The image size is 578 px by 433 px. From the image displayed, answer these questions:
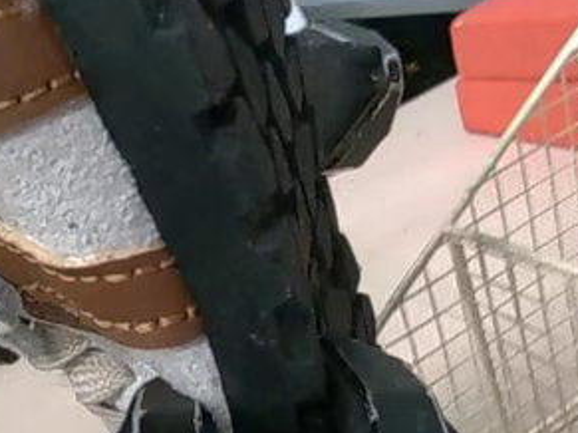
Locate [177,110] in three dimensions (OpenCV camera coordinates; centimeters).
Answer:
(-1.0, -0.9, 6.8)

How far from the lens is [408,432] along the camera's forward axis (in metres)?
0.07

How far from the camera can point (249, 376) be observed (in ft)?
0.25

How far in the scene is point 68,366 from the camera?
11.6 centimetres

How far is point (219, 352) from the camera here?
76 mm

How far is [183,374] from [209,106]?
0.094 ft

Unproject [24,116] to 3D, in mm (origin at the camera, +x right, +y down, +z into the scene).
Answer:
(-26, -10, 74)

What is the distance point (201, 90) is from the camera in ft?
0.22

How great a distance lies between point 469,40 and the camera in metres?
0.65

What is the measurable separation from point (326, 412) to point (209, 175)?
29mm

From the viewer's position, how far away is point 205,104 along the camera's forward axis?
68 mm

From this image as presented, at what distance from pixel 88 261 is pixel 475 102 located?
626 millimetres

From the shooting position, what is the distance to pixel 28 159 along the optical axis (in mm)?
75

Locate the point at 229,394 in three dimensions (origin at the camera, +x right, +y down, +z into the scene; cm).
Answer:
(-0.6, 1.9, 7.8)

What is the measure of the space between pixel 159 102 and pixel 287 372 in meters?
0.03

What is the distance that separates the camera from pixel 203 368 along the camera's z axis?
0.08 meters

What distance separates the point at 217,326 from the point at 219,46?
2.7 centimetres

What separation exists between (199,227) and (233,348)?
0.01 m
